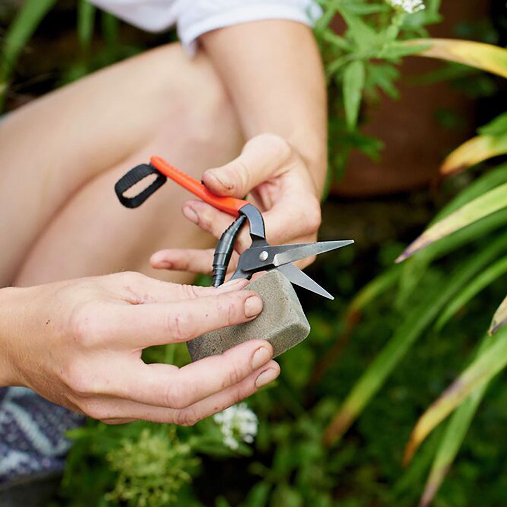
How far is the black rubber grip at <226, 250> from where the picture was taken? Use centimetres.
Roughly 78.7 cm from the viewpoint.

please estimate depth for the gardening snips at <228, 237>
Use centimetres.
Around 79.0 cm.

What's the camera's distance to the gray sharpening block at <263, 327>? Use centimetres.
The camera is 72.8 cm from the gray sharpening block at <263, 327>.

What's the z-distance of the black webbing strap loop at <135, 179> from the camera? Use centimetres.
83.8 cm, roughly.

